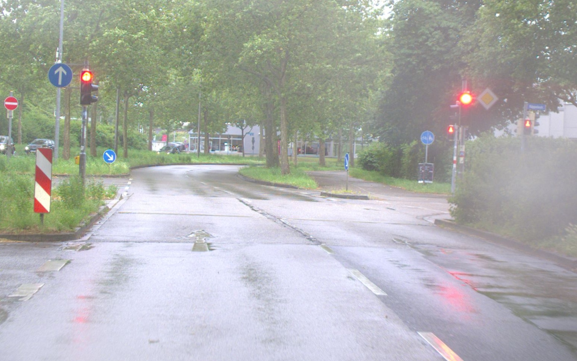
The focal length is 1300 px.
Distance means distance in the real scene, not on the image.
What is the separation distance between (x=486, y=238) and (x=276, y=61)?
4817 cm

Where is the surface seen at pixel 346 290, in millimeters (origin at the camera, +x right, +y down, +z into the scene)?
(619, 1173, 13964)

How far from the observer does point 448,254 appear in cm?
1956

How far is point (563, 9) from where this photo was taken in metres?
55.4

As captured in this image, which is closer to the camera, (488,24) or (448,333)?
(448,333)

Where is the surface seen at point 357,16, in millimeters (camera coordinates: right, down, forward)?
(3676, -8593, 68467)

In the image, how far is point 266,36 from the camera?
62.0 metres

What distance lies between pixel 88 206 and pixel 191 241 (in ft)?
16.7

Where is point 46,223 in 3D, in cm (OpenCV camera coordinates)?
(-375, 66, 2000)

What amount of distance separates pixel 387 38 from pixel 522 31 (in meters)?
11.8

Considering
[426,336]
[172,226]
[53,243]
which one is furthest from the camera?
[172,226]

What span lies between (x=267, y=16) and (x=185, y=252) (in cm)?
4696

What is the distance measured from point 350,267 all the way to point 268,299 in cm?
355

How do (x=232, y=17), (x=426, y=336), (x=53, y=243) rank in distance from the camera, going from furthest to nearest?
(x=232, y=17) → (x=53, y=243) → (x=426, y=336)

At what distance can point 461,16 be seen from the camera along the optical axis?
6823cm

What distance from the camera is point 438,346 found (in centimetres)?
1017

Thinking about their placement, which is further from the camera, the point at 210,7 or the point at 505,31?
the point at 210,7

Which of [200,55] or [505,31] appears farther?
[200,55]

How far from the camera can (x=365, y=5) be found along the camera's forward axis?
251 ft

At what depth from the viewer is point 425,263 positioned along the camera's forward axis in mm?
17761

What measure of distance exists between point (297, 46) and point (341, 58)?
13.3m

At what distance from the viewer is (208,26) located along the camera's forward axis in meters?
68.0

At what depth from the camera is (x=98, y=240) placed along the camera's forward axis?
2014 centimetres
